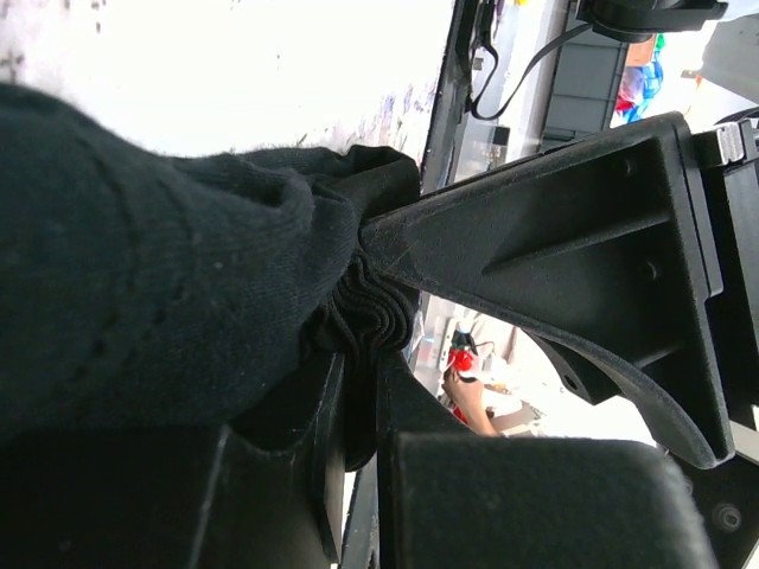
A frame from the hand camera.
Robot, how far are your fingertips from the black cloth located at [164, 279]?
9.3 cm away.
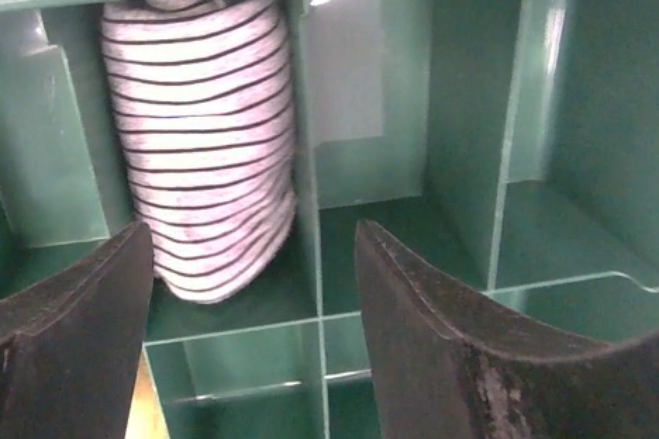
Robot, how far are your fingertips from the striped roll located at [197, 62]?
4.8 cm away.
